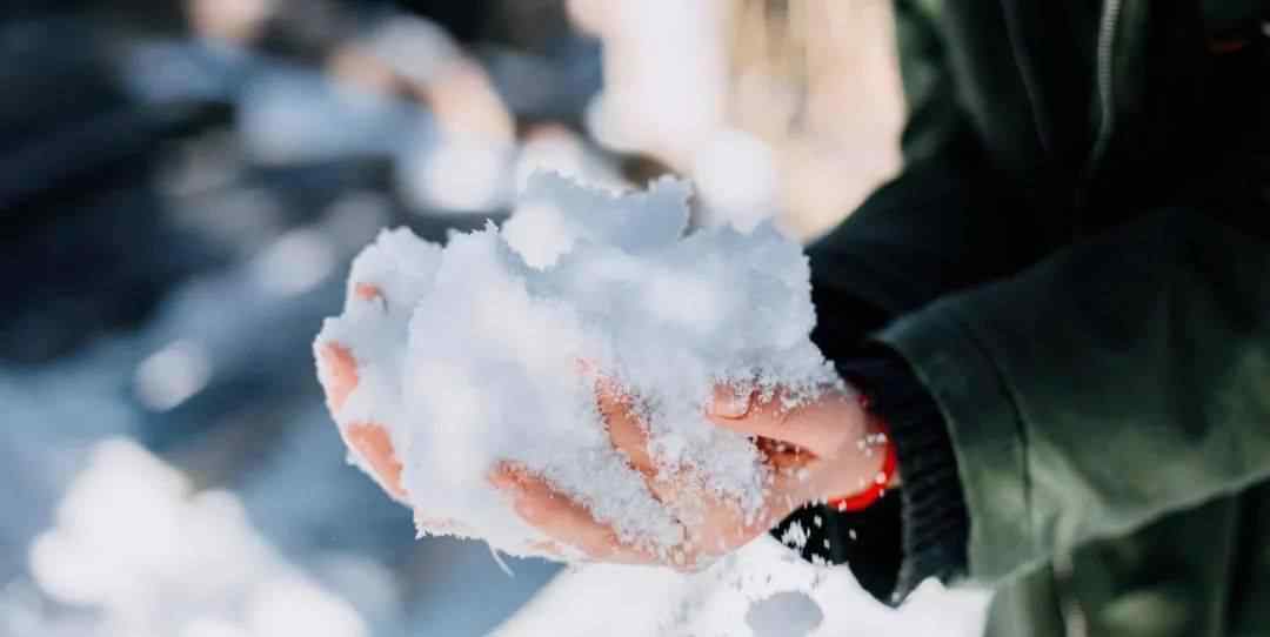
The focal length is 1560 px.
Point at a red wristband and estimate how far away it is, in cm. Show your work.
Position in the image: (877, 478)
Endpoints: (856, 510), (889, 431)
Size in the image = √((889 - 856)² + (510 - 431)²) = 86 px
Physical size ≈ 3.1 cm
Depth = focal length × physical size / size in the image = 1560 × 3.1 / 86 = 56.2 cm
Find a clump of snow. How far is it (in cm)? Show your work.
Position in the image: (567, 334)
Endpoints: (322, 380), (814, 319)
Size in the image = √((814 - 322)² + (380 - 319)²) = 496 px
Physical size ≈ 15.6 cm
Depth = focal length × physical size / size in the image = 1560 × 15.6 / 496 = 49.1 cm
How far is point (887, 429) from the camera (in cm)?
54.8
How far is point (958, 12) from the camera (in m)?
0.681
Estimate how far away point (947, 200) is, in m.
0.720
